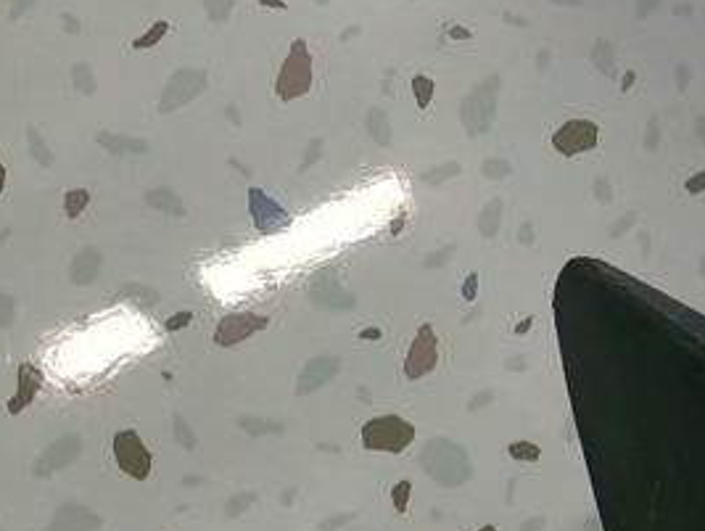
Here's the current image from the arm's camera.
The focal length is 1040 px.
For this image, determine the depth of point [25, 281]. (in centimetres) -> 36.8 centimetres
For this image, determine the depth of point [513, 265]. (in centimetres) -> 41.5 centimetres
For this image, determine the depth of point [627, 445]. (in centimetres) -> 12.8 centimetres
For this image, determine the depth of point [431, 294]. (in centimetres) -> 40.9 centimetres
